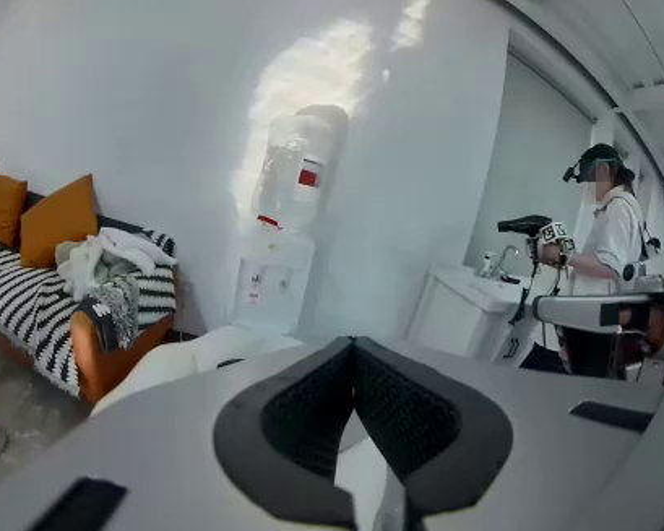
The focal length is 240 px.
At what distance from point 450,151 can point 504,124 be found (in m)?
0.59

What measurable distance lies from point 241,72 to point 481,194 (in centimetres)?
153.9

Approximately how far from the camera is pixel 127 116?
909mm

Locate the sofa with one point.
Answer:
(39, 294)

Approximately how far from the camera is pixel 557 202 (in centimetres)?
155.5

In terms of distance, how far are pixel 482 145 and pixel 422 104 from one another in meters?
0.48

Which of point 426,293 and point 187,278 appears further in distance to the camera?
point 426,293

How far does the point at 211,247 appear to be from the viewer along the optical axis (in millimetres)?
1199

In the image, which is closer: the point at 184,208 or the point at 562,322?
the point at 562,322

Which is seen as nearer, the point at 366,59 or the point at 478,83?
the point at 366,59

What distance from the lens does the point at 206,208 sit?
3.715 ft

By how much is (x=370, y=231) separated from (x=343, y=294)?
0.39m

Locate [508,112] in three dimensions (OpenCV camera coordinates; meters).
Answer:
(1.251, -1.030, 1.256)

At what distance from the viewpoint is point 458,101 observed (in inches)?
43.92

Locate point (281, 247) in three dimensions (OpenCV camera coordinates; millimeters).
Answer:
(-191, -65, 925)

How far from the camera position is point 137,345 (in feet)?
2.57

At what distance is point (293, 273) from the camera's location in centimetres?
97.5

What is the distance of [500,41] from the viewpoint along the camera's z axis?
995 mm
